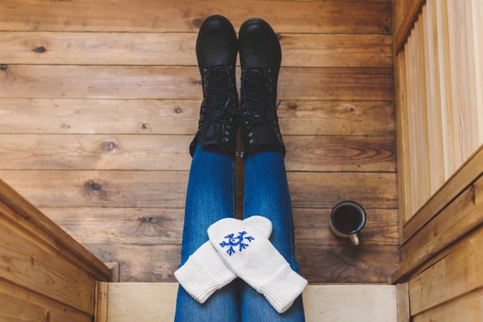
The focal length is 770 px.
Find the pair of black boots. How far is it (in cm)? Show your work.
Position in the image: (225, 88)
Edge pixels: (224, 17), (241, 155)
Size in the image = √((241 - 224)² + (155 - 17)²) = 139 px
Real size ≈ 34.2 cm
Distance = focal length · real size / size in the image = 770 · 34.2 / 139 = 189.5 cm
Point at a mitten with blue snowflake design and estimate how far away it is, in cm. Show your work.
Position in the image: (257, 262)
Edge pixels: (214, 223), (295, 299)
Size in the image = √((295 - 214)² + (299 - 223)²) = 111 px
Real size ≈ 22.8 cm
Distance = focal length · real size / size in the image = 770 · 22.8 / 111 = 158.2 cm
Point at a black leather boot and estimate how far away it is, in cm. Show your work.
Position in the image: (218, 86)
Edge pixels: (218, 15), (218, 150)
Size in the image = 150 - 15 = 135 px
Real size ≈ 33.1 cm
Distance = focal length · real size / size in the image = 770 · 33.1 / 135 = 188.8 cm
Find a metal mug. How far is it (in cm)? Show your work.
Position in the image: (348, 220)
Edge pixels: (345, 200), (352, 243)
Size in the image = √((352 - 345)² + (243 - 200)²) = 44 px
Real size ≈ 10.6 cm
Distance = focal length · real size / size in the image = 770 · 10.6 / 44 = 185.5 cm
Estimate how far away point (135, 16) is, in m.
2.046
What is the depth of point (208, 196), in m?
1.689
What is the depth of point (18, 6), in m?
2.044
